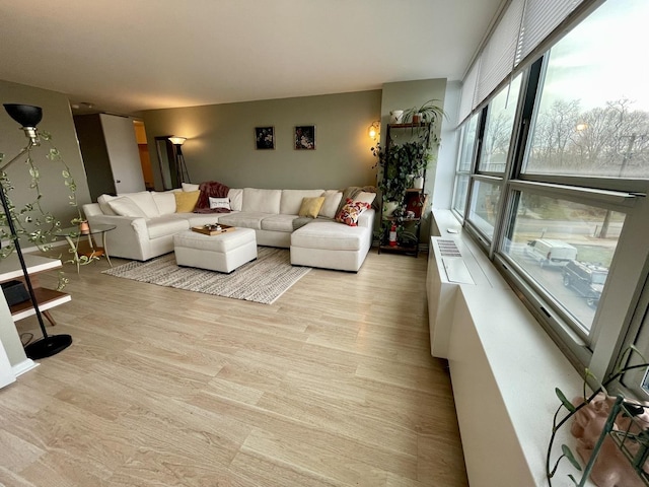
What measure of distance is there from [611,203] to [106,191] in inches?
302

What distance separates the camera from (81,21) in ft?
6.82

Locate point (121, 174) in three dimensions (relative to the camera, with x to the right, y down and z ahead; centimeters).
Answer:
(-446, -152, 557)

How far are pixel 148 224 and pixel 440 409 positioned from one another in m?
3.92

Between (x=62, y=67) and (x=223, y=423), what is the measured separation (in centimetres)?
432

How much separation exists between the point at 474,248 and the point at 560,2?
1440 mm

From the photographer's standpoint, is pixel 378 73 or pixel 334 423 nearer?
pixel 334 423

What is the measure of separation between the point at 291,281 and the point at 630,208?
2.45 metres

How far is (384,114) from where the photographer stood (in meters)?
3.68

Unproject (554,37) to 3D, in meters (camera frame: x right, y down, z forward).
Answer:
(0.98, -0.88, 1.08)

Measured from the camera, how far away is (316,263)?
10.2 feet

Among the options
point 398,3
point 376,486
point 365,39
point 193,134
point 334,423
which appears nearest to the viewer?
point 376,486

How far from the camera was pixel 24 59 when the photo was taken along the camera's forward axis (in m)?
2.78

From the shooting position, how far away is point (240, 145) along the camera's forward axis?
16.0 feet

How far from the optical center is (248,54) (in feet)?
8.75

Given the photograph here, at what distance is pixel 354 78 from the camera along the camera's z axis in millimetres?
3418

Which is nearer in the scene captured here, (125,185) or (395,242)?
(395,242)

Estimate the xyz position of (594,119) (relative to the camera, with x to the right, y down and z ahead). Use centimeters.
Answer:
(102, -47, 95)

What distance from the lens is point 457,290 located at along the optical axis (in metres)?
1.42

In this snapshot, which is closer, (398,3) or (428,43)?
(398,3)

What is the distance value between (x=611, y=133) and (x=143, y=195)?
496 cm

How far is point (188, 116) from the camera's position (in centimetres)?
507

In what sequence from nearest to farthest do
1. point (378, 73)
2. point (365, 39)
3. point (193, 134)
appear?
point (365, 39) → point (378, 73) → point (193, 134)
